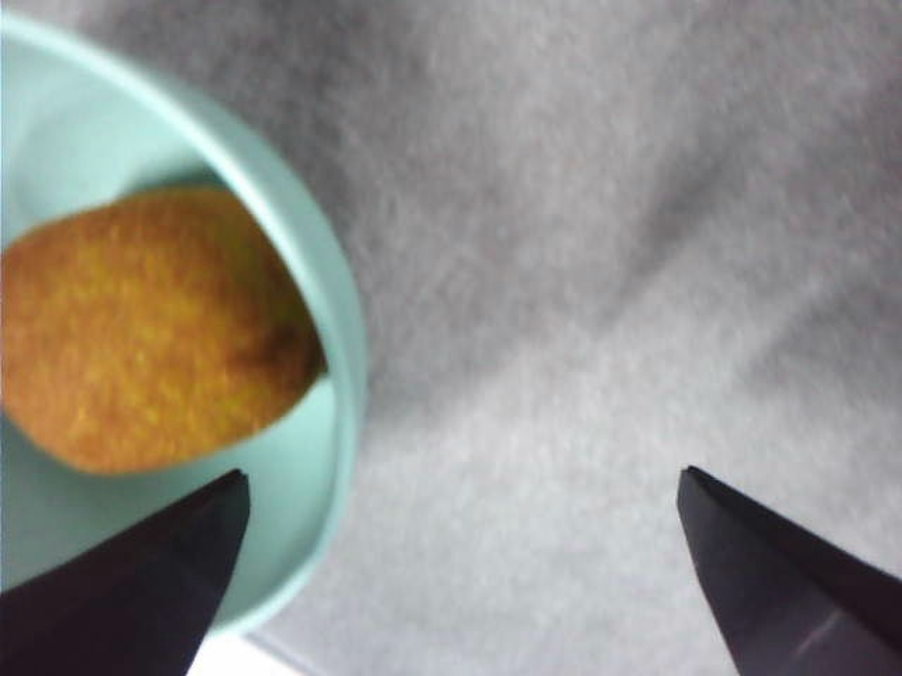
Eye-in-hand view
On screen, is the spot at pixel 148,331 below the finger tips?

No.

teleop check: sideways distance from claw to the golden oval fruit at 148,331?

Maybe 5.7 cm to the left.

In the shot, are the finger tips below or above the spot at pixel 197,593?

In the shot, the finger tips are above the spot at pixel 197,593.

